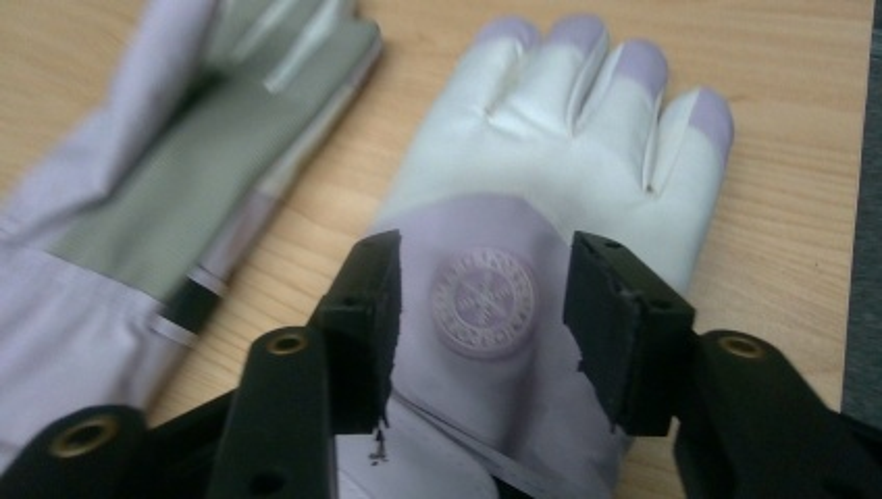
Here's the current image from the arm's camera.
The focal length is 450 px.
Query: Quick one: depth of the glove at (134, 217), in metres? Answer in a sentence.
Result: The camera is 0.166 meters from the glove at (134, 217).
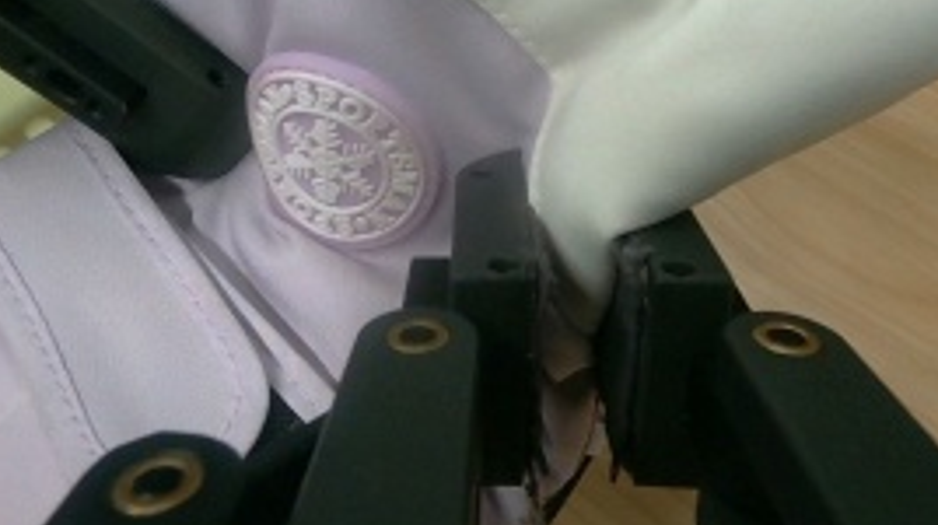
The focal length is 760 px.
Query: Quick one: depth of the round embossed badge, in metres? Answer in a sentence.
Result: The camera is 0.097 meters from the round embossed badge.
